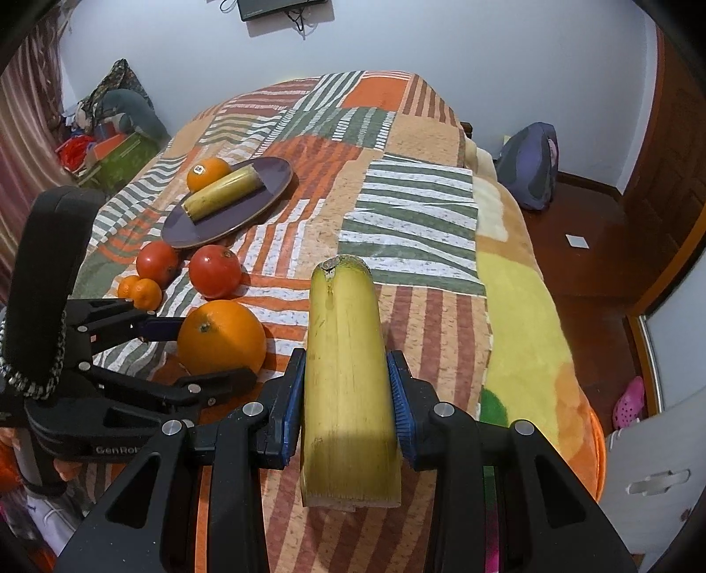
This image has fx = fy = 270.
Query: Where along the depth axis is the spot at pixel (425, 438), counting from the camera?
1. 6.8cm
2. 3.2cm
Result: 1.
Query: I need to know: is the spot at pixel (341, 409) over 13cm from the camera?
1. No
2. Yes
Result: 1.
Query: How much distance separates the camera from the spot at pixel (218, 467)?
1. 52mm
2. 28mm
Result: 1.
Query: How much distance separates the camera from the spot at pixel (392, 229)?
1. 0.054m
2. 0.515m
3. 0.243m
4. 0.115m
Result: 3.
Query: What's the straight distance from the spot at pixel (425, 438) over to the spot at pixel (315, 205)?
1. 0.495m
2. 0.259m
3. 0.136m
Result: 2.
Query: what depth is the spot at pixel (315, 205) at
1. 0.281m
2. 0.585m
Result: 1.
